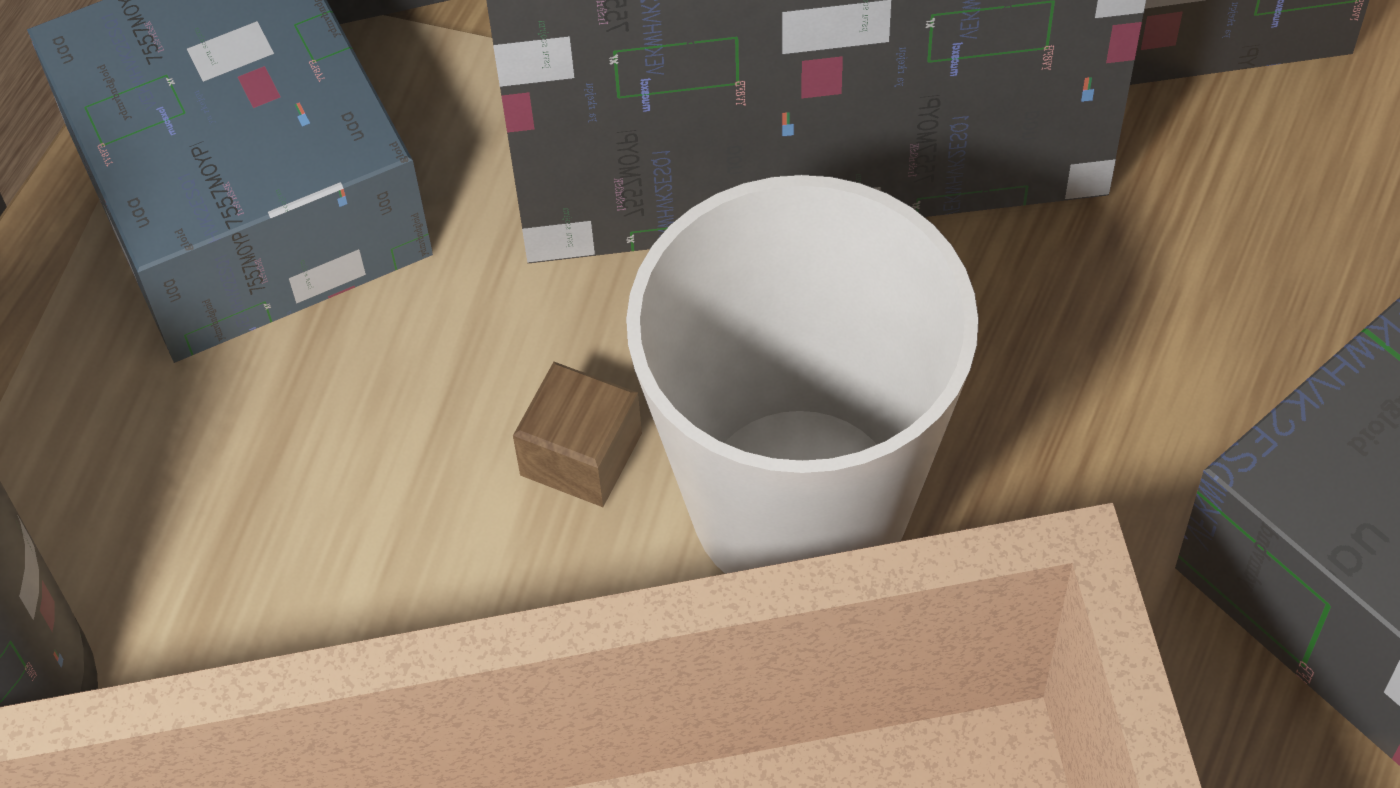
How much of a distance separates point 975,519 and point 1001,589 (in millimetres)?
86

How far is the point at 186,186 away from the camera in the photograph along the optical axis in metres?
0.645

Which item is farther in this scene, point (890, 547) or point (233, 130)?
point (233, 130)

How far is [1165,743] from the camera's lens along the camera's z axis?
53.2 centimetres

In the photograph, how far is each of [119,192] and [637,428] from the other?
0.473ft

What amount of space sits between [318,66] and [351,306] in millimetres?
64

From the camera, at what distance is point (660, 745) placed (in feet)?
1.956

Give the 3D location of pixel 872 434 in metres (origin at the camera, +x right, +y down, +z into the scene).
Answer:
(0.044, 0.010, 0.648)

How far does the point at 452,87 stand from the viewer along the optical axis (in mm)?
715

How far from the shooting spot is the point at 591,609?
21.70 inches

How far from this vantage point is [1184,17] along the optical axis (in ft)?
2.258

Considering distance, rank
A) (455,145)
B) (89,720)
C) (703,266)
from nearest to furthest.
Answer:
1. (89,720)
2. (703,266)
3. (455,145)

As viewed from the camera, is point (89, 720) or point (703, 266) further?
point (703, 266)

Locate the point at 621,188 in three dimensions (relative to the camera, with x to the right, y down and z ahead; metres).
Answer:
(-0.020, -0.053, 0.659)

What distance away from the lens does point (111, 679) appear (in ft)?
2.053

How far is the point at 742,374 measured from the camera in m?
0.637

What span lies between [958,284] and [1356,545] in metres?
0.109
